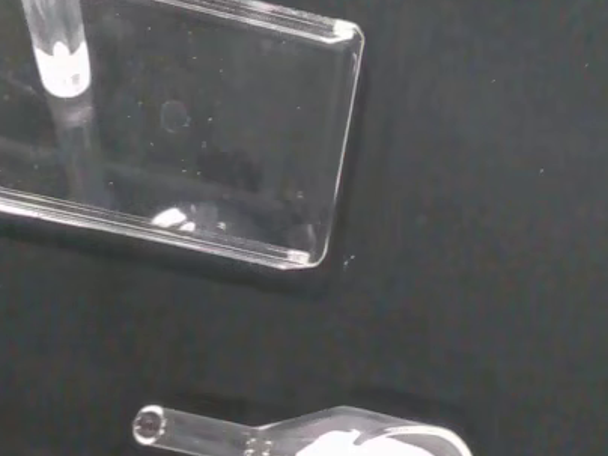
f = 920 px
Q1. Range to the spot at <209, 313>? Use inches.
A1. 12.0 inches

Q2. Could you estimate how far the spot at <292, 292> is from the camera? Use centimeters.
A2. 31.2 centimeters

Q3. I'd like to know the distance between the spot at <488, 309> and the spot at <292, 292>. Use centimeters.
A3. 6.9 centimeters

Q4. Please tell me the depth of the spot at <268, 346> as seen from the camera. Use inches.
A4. 12.0 inches

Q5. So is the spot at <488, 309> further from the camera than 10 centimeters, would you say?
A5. yes

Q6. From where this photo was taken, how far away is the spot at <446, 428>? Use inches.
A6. 12.1 inches

